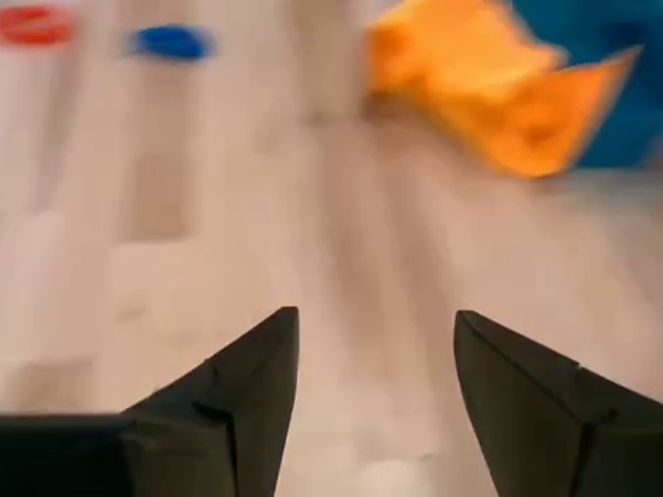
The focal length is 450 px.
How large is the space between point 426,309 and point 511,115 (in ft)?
0.577

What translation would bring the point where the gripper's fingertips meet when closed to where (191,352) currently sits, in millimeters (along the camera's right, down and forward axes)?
(-91, 40, 145)

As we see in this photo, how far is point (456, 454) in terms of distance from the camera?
248 millimetres

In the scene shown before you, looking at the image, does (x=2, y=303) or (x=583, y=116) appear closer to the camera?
(x=2, y=303)

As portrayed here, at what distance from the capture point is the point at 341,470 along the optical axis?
234 millimetres

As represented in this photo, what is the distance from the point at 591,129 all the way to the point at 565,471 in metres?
0.358

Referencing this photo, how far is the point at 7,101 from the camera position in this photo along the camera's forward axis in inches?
13.01

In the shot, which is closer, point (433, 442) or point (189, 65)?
point (433, 442)

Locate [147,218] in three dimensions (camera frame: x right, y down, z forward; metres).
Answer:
(-0.121, -0.019, 0.297)

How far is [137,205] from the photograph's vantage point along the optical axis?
0.988 feet

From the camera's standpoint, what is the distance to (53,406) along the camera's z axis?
22.8 cm

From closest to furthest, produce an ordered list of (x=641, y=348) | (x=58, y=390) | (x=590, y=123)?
(x=58, y=390) → (x=641, y=348) → (x=590, y=123)

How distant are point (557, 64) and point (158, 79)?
0.331 metres

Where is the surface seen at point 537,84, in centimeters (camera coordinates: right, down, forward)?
(16.5, -13.0, 35.6)

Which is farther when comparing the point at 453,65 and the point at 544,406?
the point at 453,65

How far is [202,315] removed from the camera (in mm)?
267

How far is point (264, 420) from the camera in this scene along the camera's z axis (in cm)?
7.6

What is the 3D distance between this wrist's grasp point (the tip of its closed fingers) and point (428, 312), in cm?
19.3

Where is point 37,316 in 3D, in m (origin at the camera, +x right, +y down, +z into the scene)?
(-0.164, 0.038, 0.251)

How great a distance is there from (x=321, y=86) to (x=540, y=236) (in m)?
0.225

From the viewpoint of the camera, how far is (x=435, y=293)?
0.303 m

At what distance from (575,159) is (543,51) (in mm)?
94

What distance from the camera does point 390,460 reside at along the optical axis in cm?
24.1

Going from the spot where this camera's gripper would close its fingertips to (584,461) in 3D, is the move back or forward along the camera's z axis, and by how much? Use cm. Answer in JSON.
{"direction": "back", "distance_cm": 5.1}

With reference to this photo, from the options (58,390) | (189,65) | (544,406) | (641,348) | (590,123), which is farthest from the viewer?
(189,65)

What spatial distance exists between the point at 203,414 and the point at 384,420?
0.211 metres

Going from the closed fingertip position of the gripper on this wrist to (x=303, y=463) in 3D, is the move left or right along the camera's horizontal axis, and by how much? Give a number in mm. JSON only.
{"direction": "left", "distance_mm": 26}
